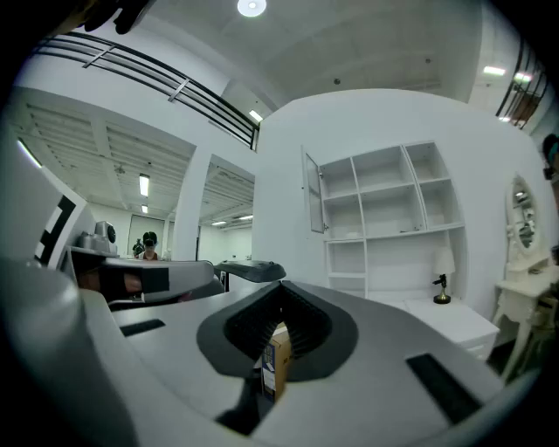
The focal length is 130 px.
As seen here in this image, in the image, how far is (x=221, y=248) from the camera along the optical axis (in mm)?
5548

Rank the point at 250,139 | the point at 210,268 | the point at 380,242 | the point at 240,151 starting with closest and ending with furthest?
the point at 210,268, the point at 380,242, the point at 240,151, the point at 250,139

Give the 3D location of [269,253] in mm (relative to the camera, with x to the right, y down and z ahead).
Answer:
(-153, 402, 1565)

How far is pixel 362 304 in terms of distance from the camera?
0.06 m

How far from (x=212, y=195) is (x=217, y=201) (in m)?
0.43

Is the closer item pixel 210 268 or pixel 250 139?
pixel 210 268

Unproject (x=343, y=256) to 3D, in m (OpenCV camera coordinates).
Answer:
(0.519, 0.302, 1.032)

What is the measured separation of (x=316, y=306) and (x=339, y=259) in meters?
1.12

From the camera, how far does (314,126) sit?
1443 mm

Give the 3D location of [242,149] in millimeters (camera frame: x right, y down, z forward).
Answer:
(-642, -1146, 1938)

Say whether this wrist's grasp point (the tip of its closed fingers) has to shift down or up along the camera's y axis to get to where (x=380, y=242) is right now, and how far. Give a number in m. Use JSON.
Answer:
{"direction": "down", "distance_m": 0.118}

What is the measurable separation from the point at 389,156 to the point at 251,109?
4.38m

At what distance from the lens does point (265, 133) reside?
2.10 m

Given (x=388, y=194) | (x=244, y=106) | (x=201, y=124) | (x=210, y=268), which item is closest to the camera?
(x=210, y=268)

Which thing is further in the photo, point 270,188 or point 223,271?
point 270,188

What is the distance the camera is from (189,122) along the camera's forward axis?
49.32 inches

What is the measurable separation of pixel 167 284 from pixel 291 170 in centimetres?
163.9

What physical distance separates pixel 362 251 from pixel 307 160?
82.0cm

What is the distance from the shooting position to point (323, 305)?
0.07m

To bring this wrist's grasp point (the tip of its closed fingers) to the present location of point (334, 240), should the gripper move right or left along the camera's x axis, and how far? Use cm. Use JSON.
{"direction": "right", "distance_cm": 38.0}

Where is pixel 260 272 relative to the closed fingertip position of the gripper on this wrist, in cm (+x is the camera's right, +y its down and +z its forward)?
(-15.2, 33.7, 82.8)

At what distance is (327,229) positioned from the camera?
1000mm

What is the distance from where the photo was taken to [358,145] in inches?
42.77

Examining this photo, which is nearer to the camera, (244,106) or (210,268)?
(210,268)

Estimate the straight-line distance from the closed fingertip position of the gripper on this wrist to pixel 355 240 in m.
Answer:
0.86

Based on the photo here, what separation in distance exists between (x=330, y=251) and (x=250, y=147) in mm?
2303

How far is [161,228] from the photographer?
4835mm
